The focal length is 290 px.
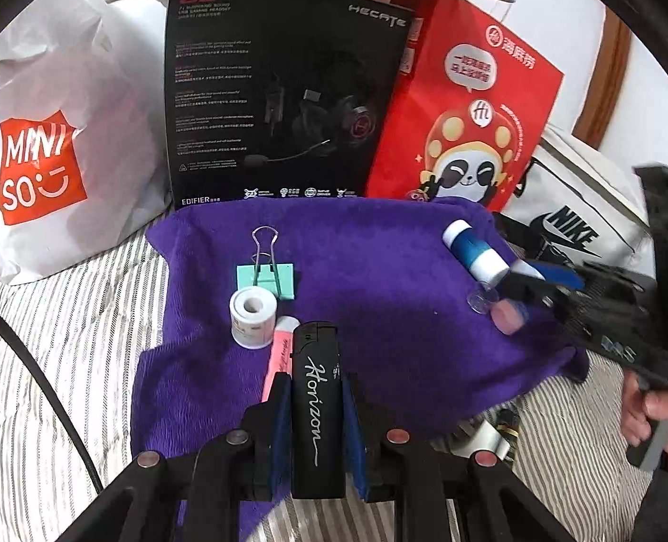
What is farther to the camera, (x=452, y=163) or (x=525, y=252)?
(x=525, y=252)

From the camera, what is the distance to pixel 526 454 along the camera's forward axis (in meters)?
0.158

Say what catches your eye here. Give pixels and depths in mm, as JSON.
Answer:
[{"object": "purple towel", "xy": [391, 319], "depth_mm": 221}, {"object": "striped bed", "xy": [68, 357], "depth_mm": 140}, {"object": "black lighter", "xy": [315, 404], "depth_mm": 104}, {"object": "pink highlighter", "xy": [278, 357], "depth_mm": 165}, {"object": "white tape roll", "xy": [253, 319], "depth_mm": 162}, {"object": "blue-and-white bottle", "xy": [475, 255], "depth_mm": 269}]

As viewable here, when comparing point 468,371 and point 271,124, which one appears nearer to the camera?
point 468,371

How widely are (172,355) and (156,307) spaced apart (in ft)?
0.283

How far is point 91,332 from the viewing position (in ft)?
0.526

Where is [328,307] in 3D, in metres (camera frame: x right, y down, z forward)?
(-0.004, 0.027, 0.217)

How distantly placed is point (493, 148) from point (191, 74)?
327 mm

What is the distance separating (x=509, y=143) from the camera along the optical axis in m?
0.295

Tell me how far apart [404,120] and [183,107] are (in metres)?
0.202

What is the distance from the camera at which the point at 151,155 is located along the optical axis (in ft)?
0.699

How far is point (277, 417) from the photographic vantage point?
8.2 cm

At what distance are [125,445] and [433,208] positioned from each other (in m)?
0.345

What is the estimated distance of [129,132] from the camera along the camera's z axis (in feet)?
0.555

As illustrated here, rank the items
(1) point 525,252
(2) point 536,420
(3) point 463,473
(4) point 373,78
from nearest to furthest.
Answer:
(3) point 463,473, (2) point 536,420, (4) point 373,78, (1) point 525,252

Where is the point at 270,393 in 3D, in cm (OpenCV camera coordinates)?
(-2.3, 4.4, 9.6)

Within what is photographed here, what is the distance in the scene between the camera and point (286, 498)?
0.122 m

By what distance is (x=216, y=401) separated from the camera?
0.135 metres
